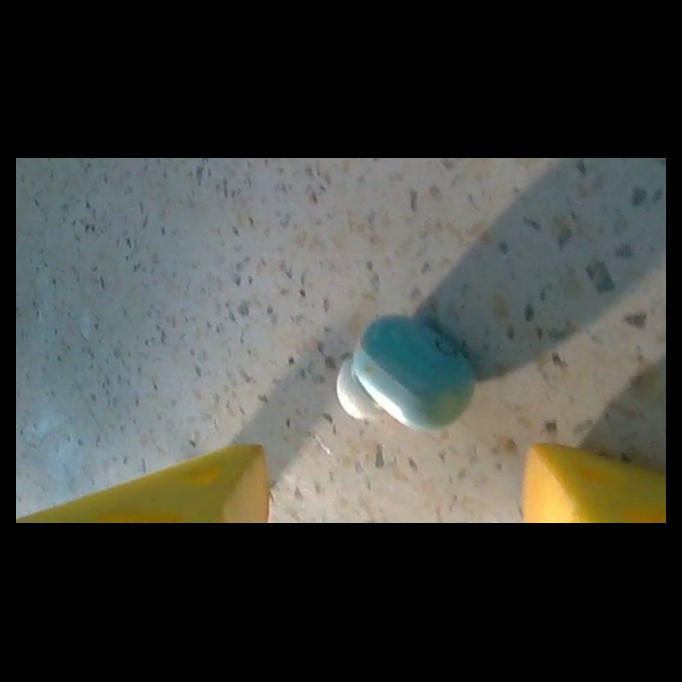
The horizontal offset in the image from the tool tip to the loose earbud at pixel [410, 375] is 0.1 in right.
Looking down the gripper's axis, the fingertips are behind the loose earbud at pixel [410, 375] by 0.3 in.
